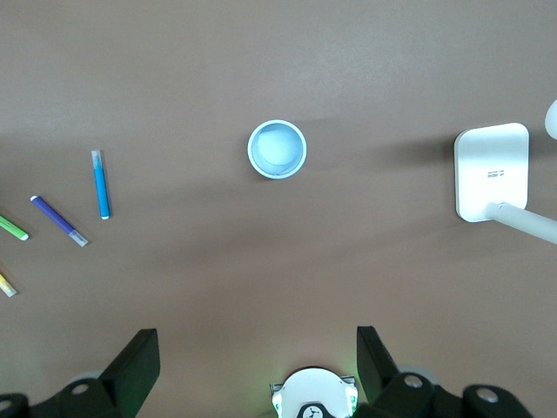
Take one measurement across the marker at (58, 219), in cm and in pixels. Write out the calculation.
True span ≈ 13.3 cm
Endpoints: (32, 196), (85, 244)
Apparent span = √((85 - 32)² + (244 - 196)²) = 72 px
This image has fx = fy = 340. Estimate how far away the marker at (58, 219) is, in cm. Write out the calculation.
Distance = focal length · true span / apparent span = 340 · 13.3 / 72 = 62.8 cm
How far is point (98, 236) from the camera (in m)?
0.672
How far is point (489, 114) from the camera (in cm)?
57.6
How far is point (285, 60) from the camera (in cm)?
56.9
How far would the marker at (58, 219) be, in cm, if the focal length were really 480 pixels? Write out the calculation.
Distance = focal length · true span / apparent span = 480 · 13.3 / 72 = 88.7 cm
